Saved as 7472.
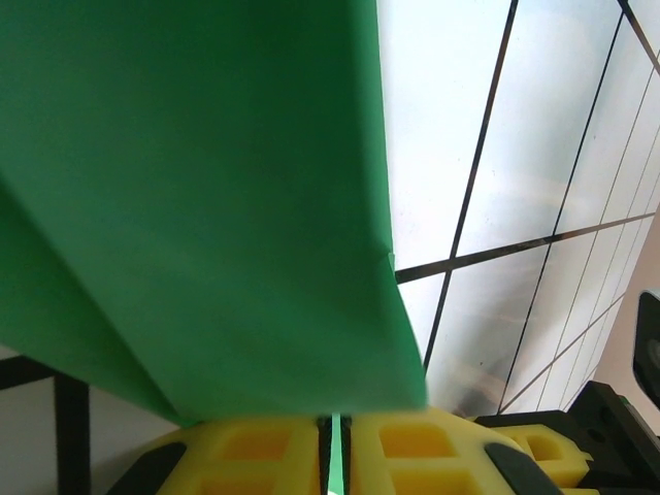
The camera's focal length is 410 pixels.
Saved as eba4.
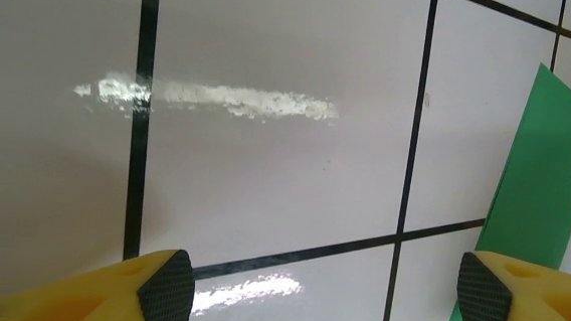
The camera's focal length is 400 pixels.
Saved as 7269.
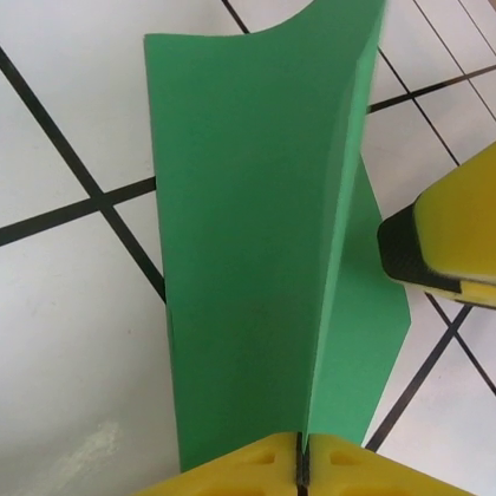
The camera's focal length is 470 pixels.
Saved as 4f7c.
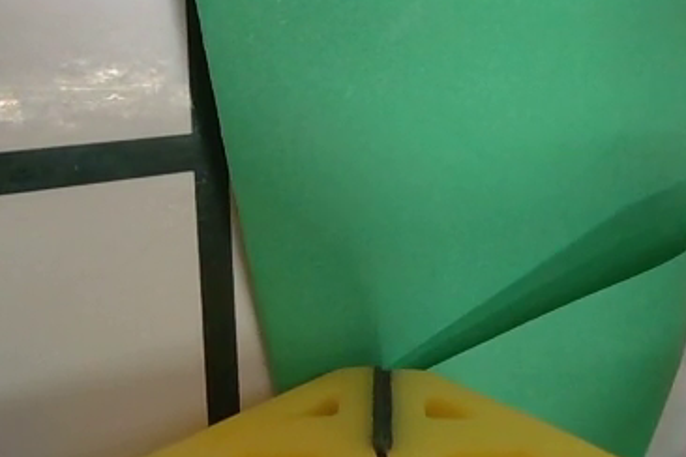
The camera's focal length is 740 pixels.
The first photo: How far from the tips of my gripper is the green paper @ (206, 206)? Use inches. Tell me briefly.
roughly 2.2 in
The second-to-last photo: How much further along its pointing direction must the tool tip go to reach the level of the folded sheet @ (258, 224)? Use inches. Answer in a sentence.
It's 2.7 in.
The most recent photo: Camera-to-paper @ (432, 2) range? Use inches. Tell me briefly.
Close to 3.8 in.
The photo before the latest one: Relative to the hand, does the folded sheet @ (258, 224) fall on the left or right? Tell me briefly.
Should be left.
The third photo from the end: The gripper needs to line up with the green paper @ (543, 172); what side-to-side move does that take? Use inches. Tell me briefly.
Roughly 4.9 in right.
